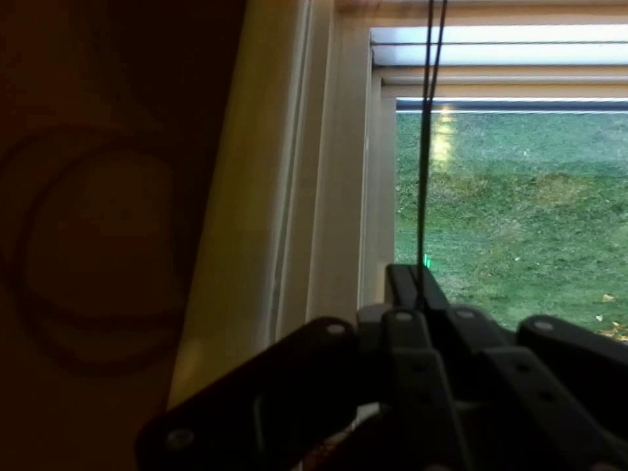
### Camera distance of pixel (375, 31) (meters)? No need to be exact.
0.41

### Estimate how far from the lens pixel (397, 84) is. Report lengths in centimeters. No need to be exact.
45

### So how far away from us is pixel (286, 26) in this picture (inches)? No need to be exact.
13

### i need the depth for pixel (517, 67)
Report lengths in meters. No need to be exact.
0.44

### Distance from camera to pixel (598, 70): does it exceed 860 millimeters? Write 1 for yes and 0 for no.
0

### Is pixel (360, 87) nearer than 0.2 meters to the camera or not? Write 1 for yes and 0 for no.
0

